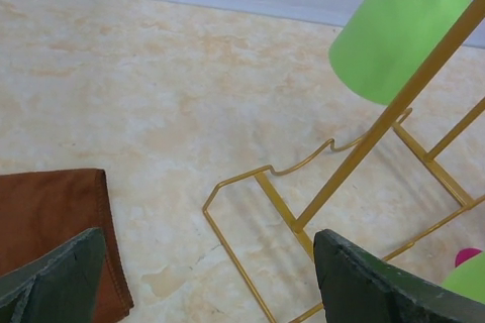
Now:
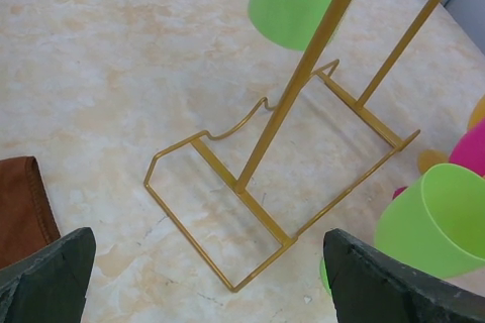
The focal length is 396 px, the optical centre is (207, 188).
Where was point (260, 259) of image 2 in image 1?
[309, 302]
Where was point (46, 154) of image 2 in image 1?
[115, 169]
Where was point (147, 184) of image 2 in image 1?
[205, 210]
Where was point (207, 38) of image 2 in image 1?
[280, 73]
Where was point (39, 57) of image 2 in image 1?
[120, 75]
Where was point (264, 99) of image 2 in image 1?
[331, 140]
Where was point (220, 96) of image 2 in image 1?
[286, 131]
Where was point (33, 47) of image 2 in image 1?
[116, 66]
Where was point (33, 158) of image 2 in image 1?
[103, 171]
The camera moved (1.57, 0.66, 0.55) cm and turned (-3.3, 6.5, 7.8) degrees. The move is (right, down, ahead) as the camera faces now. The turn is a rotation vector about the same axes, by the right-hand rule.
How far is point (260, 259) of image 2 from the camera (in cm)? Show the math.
Match in image 1: (309, 302)
Lens distortion: small
With the camera's turn undone = (309, 302) rotated by (3.3, -6.5, -7.8) degrees = (274, 264)
Disparity in x = 274 - 260 = 14 px
Pixels from centre = 274 - 207 = 67 px
Depth = (focal length * move right - pixels from centre * move ahead) / disparity = (396 * 1.57 - 67 * 0.55) / 14 = (621.72 - 36.85) / 14 = 584.87 / 14 = 41.8 cm
